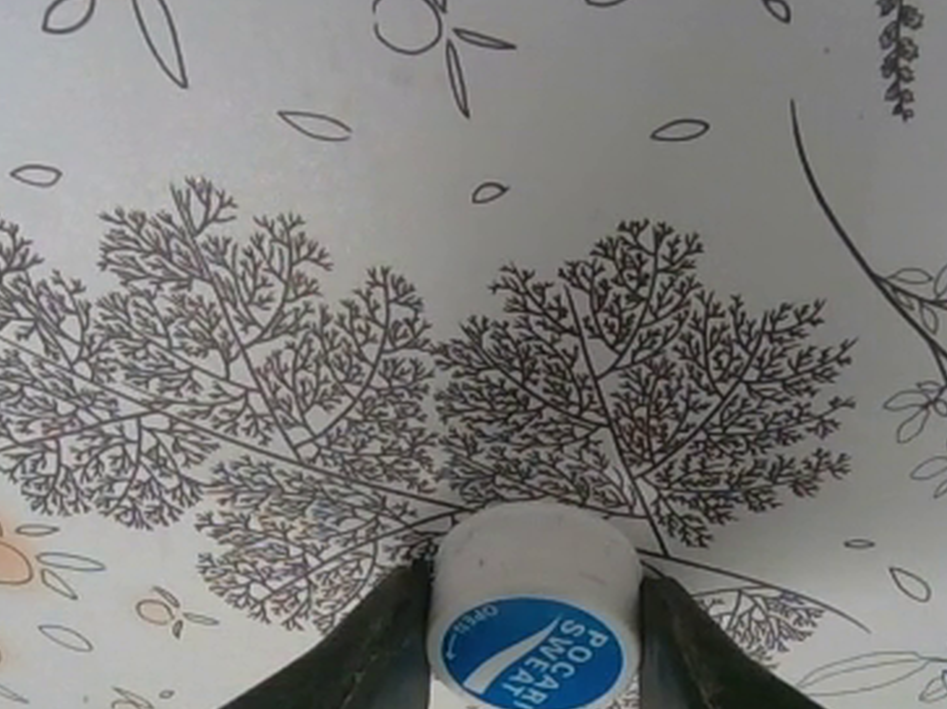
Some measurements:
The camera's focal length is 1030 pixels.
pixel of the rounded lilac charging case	Not found.
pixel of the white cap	column 530, row 637
